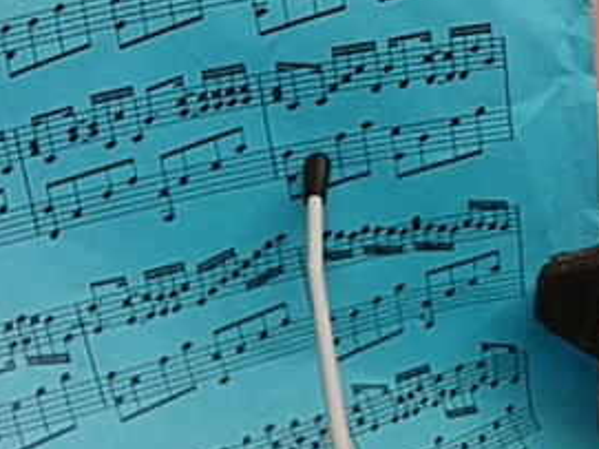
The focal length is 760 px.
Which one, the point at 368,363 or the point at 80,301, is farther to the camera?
the point at 368,363

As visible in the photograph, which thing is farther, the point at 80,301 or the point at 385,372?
the point at 385,372

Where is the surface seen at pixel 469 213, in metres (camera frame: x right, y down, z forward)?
(0.041, -0.003, 0.178)

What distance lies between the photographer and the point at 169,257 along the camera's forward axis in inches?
6.63

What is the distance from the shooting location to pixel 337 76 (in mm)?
170

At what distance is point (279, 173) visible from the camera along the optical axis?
0.565ft

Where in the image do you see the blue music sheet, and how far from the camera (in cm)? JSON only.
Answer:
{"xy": [78, 273], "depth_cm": 16.2}

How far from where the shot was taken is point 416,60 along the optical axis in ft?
0.562

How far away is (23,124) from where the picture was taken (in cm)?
15.5

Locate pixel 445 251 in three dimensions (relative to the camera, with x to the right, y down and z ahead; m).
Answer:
(0.035, 0.006, 0.179)

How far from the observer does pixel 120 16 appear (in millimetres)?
157

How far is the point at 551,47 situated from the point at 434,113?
0.034 metres

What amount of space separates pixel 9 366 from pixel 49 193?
38mm

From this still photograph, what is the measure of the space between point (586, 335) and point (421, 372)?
0.042 meters

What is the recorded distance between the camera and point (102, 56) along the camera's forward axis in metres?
0.158

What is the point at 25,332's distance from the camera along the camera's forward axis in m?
0.157

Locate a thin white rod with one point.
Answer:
(341, 425)
